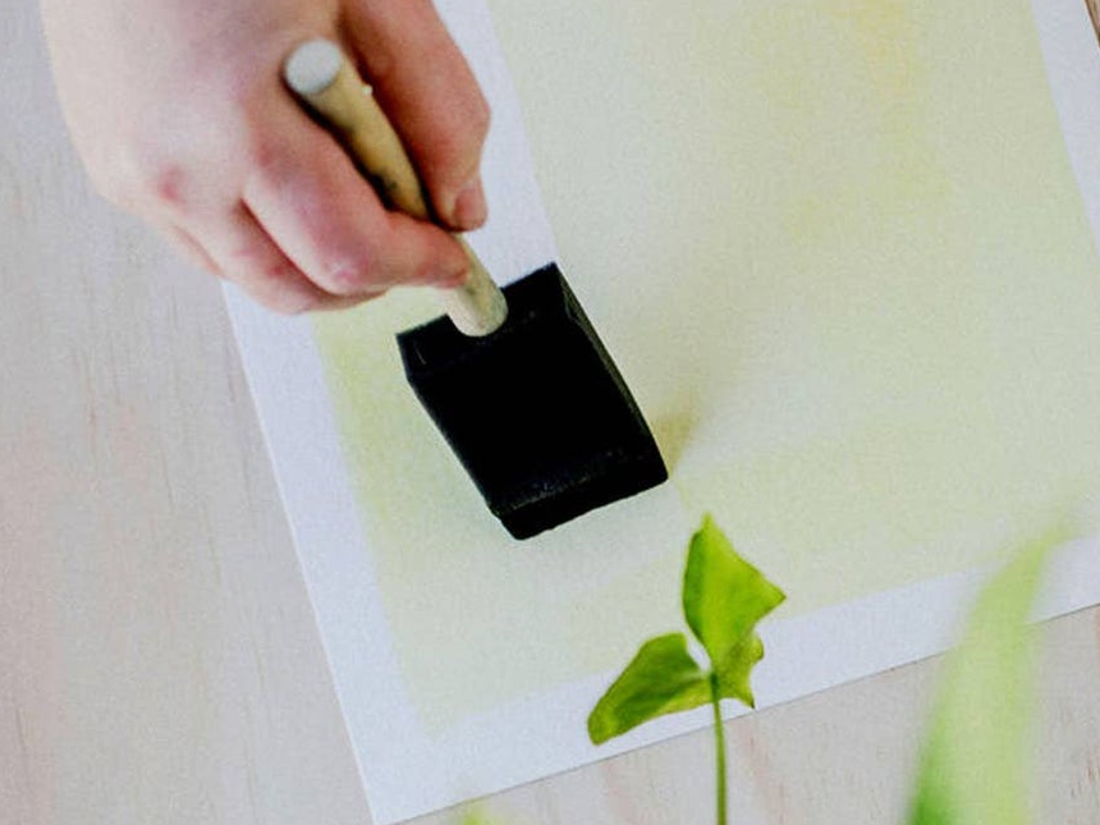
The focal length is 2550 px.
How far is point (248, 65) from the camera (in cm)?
55.4
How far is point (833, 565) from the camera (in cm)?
59.6
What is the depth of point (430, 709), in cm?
60.4
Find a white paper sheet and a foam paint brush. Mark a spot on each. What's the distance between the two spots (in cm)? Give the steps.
White paper sheet: pixel (545, 210), depth ≈ 61.7 cm
Foam paint brush: pixel (498, 345), depth ≈ 57.4 cm
Offset across the image ≈ 3.6 cm
Depth offset = 61.7 − 57.4 = 4.3 cm
Straight-line distance = √(offset across the image² + depth offset²) = √(3.6² + 4.3²) = 5.6 cm
